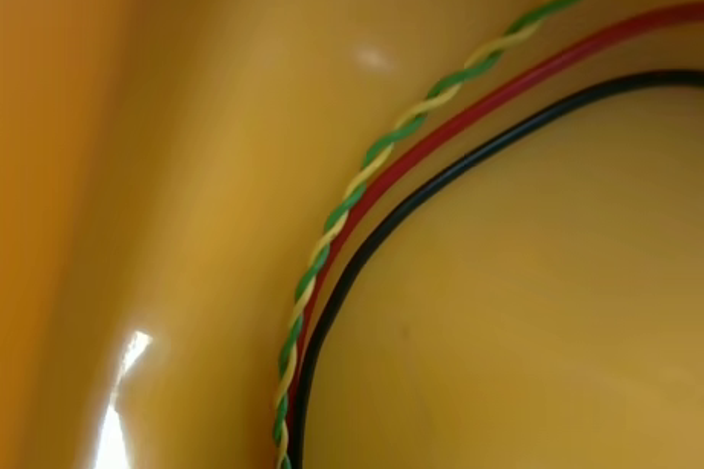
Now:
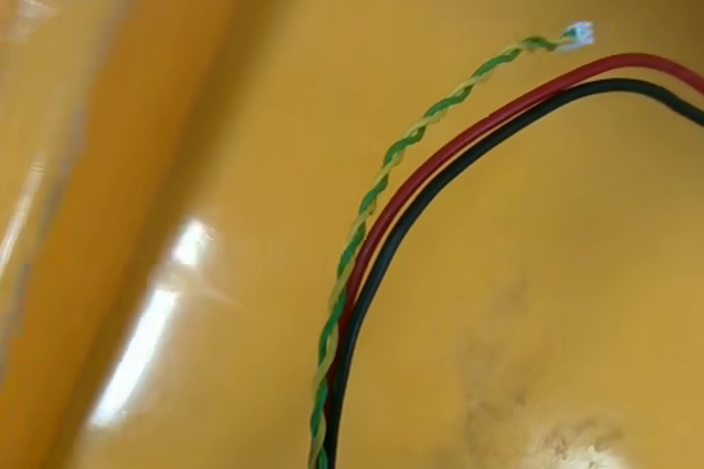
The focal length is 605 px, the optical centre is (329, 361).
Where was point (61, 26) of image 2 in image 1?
out of view
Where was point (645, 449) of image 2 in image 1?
out of view
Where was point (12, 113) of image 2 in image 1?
out of view
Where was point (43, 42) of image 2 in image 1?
out of view
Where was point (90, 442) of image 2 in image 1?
out of view
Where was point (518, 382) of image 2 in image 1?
out of view
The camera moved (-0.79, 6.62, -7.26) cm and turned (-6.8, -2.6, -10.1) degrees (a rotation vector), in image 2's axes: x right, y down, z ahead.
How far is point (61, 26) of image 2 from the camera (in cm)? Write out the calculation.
Match in image 1: out of view, so can't triangulate
Depth by eye ≈ 10.1 cm
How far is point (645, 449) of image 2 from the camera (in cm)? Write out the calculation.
Match in image 1: out of view, so can't triangulate
Depth by eye ≈ 20.6 cm
